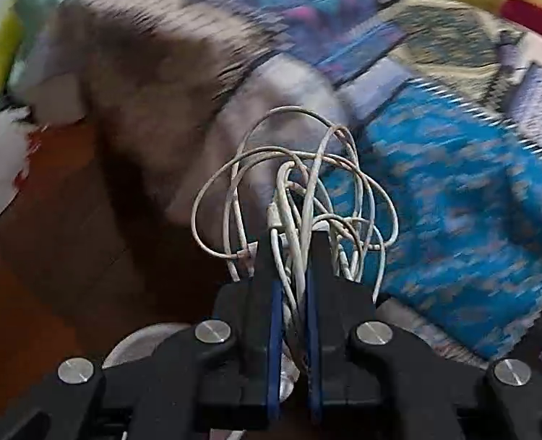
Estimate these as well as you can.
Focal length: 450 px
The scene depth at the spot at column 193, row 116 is 413 millimeters.
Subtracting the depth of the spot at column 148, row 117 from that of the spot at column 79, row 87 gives 85 millimeters.
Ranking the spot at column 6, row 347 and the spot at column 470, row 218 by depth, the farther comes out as the spot at column 6, row 347.
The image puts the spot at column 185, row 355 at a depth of 79 millimeters.
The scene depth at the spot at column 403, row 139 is 385 millimeters.
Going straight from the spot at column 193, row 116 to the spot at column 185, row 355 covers 361 millimeters.
